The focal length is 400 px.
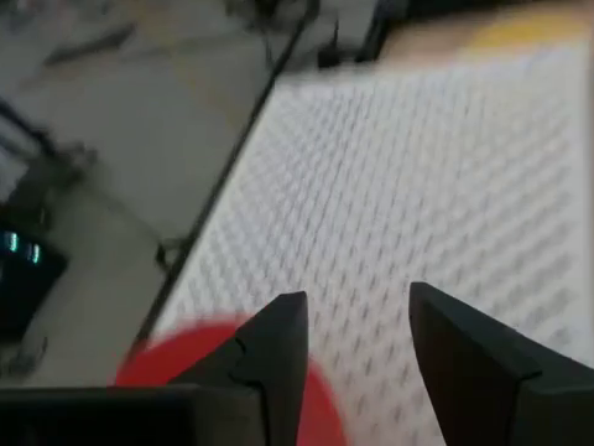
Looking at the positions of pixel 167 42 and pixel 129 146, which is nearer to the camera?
pixel 129 146

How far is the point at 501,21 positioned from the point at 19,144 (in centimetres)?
309.4

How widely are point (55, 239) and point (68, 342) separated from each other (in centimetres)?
78.2

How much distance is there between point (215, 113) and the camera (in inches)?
90.56

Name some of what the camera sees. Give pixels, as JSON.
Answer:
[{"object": "red bowl", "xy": [181, 348]}]

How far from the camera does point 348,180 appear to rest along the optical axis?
23.2cm

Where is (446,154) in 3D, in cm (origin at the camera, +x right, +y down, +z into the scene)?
(8.0, -3.7, 21.1)

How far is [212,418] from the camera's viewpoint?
0.04m

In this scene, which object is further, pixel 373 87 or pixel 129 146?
pixel 129 146

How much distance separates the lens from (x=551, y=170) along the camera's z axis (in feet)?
0.59

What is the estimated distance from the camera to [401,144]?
9.03 inches

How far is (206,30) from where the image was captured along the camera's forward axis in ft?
10.11

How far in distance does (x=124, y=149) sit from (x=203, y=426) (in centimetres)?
277.2

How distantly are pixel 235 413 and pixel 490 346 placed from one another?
0.147ft

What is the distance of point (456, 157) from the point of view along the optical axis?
0.21 meters

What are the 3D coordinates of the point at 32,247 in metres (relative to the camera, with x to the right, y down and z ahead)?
(-1.298, 0.120, 2.023)

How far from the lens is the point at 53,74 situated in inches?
151.26

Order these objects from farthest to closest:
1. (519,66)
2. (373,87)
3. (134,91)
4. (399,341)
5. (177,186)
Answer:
(134,91) > (177,186) > (373,87) > (519,66) > (399,341)
